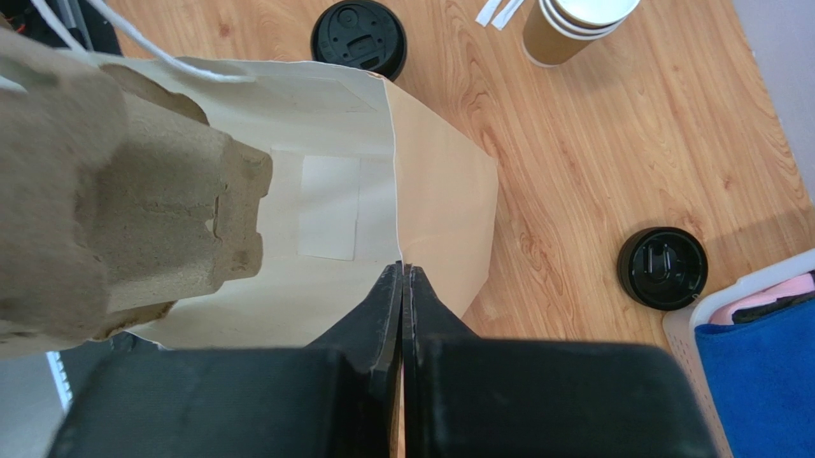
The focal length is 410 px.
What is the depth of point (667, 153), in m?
0.481
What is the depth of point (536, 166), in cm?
47.2
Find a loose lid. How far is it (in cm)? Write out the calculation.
Position in the image: (662, 267)
Opposite edges: (617, 269), (707, 269)
Apparent size = 707 - 617 = 90 px
True size ≈ 9.3 cm
Depth = focal length × true size / apparent size = 410 × 9.3 / 90 = 42.4 cm
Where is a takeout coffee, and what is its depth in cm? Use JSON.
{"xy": [556, 35], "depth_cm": 40.0}
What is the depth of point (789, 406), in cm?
32.7
